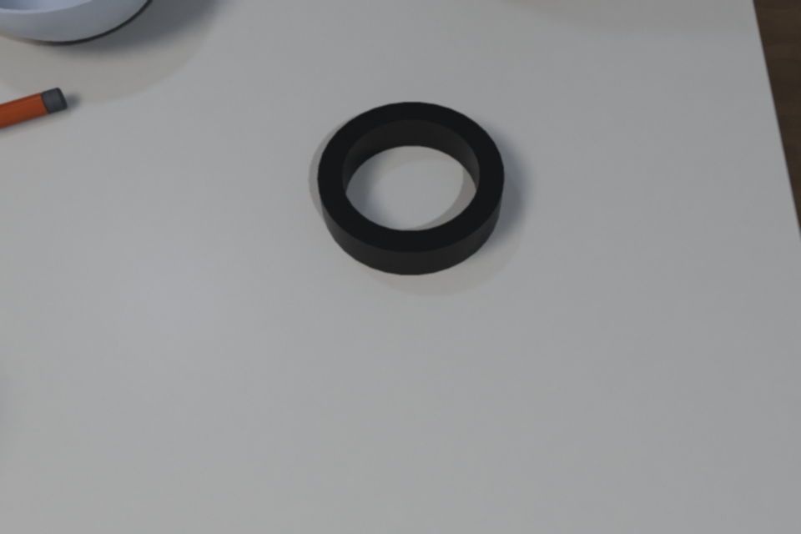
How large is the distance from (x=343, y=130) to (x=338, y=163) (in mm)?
23

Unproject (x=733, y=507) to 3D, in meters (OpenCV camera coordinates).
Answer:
(0.155, 0.112, 0.384)

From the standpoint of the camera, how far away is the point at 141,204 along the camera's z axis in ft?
1.573

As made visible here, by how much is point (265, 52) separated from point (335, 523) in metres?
0.307

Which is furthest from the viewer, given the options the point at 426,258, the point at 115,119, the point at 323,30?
the point at 323,30

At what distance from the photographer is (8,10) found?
484 mm

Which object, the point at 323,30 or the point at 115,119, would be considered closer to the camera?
the point at 115,119

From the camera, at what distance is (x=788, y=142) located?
1534 millimetres

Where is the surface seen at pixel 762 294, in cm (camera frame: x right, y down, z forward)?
(19.3, 1.5, 44.0)

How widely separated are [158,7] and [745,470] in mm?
460

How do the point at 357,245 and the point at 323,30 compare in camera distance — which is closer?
the point at 357,245

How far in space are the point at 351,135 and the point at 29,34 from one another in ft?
0.698

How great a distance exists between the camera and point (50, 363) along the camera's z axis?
430mm

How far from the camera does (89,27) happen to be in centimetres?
50.7

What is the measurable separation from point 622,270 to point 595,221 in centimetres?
3.4

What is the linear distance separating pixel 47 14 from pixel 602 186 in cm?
33.9

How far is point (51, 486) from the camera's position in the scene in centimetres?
39.7

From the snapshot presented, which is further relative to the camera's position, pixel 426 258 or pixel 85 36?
pixel 85 36

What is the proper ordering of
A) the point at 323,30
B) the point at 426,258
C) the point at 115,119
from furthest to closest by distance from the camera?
1. the point at 323,30
2. the point at 115,119
3. the point at 426,258

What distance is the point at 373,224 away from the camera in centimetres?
44.0

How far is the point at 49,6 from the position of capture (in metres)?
0.559

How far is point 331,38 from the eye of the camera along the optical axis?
1.783 feet

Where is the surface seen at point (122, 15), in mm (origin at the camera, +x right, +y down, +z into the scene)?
(-174, -157, 516)
